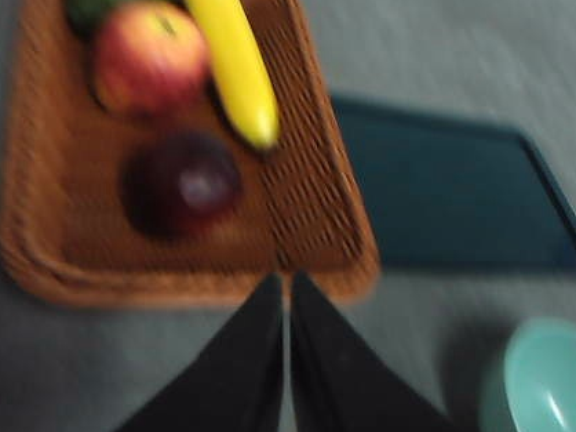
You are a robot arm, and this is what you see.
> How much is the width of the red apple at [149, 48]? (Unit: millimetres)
68 millimetres
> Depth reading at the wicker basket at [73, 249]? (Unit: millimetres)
332 millimetres
